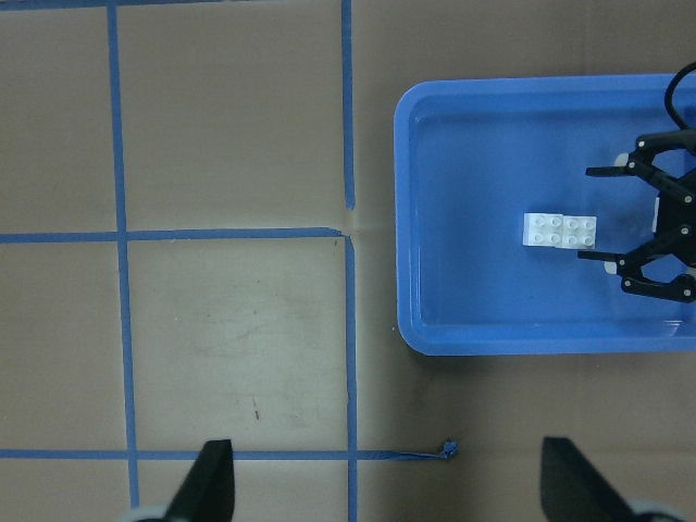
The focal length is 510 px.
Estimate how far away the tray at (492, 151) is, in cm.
45.4
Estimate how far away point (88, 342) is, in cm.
52.2
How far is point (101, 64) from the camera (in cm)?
49.3
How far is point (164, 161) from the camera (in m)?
0.504
